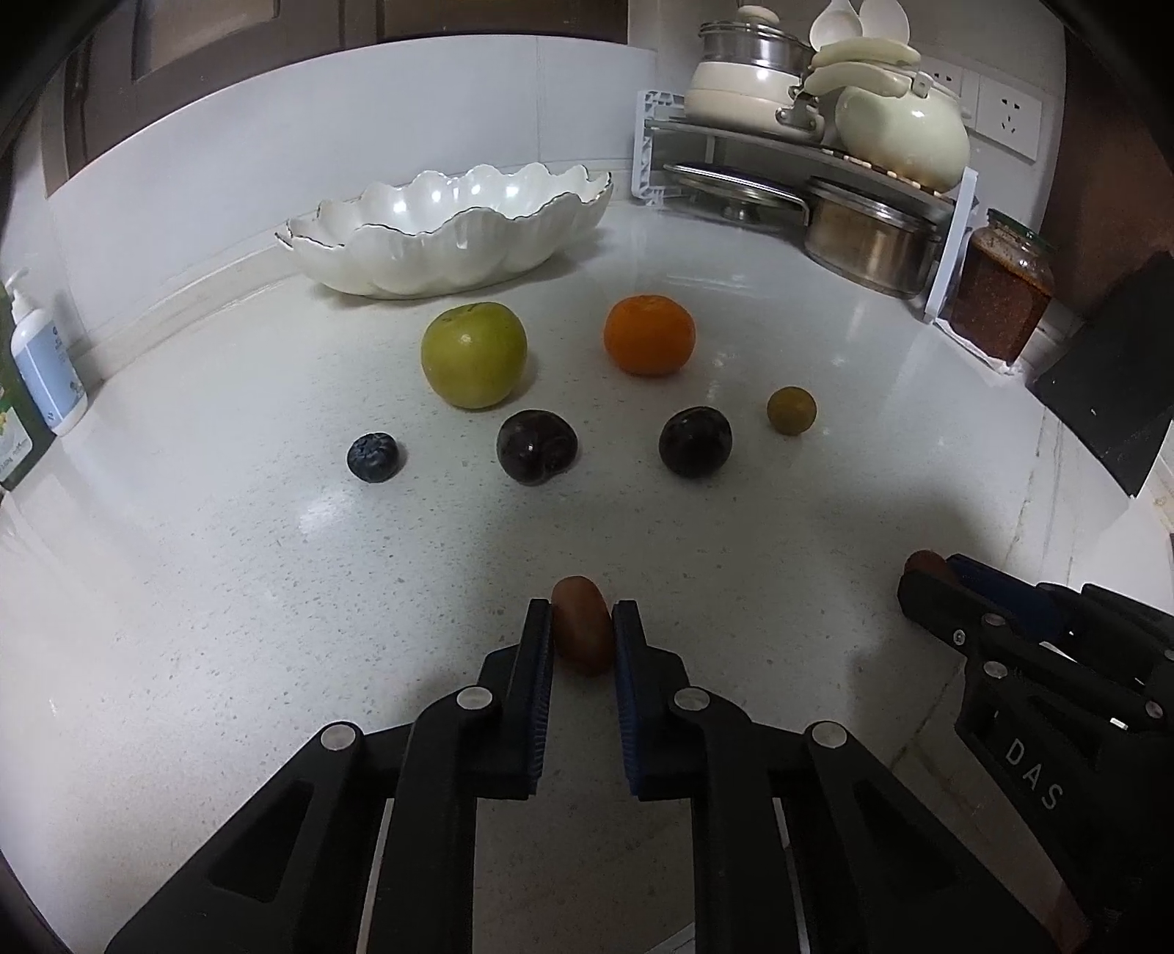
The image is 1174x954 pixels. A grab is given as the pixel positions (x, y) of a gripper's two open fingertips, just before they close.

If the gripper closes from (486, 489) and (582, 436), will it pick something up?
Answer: Yes

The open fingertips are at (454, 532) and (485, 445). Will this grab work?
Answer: No

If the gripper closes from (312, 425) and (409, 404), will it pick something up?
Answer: No

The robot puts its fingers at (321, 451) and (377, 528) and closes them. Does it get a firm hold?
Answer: No

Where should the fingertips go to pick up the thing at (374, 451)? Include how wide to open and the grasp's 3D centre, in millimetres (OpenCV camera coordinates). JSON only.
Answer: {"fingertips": [[339, 437], [426, 500]], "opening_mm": 65, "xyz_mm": [-84, -14, 171]}

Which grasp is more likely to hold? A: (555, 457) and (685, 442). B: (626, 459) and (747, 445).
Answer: B

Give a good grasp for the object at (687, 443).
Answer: [[628, 456], [752, 457]]

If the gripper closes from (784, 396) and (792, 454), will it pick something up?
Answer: Yes

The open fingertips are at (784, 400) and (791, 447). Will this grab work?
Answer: Yes

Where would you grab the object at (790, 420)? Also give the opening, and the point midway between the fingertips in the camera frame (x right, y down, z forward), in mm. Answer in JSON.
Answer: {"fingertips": [[743, 429], [832, 423]], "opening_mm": 52, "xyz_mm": [95, -33, 190]}

